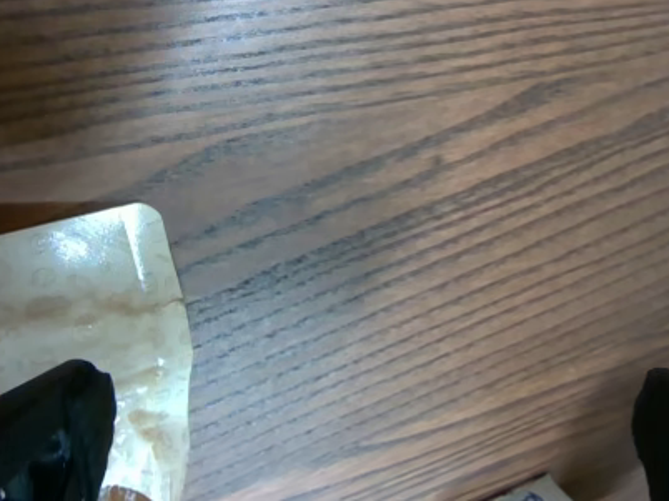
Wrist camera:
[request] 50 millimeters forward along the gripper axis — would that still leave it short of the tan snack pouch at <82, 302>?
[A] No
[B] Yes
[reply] A
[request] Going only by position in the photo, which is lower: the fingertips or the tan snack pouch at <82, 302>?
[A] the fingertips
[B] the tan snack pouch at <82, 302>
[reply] A
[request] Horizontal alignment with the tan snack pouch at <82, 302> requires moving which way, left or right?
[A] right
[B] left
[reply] B
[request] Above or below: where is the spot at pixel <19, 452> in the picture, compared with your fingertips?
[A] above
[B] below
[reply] B
